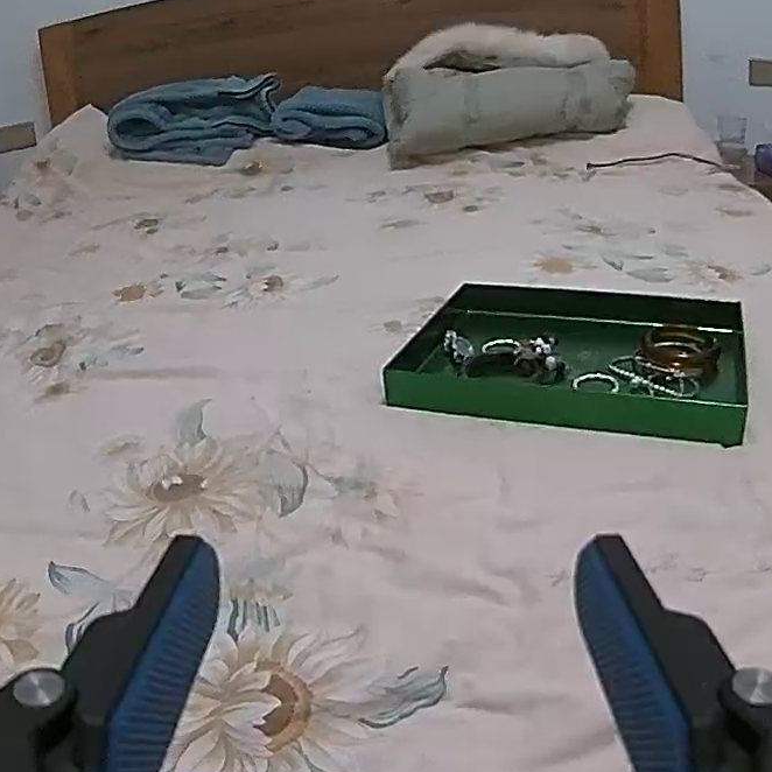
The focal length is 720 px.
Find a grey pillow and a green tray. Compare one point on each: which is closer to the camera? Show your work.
Grey pillow: pixel (437, 110), depth ≈ 143.7 cm
Green tray: pixel (598, 325), depth ≈ 71.8 cm
Depths: 71.8 < 143.7
Closer to the camera: green tray
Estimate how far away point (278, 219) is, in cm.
121.0
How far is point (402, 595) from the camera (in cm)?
40.2
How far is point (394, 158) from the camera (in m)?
1.511
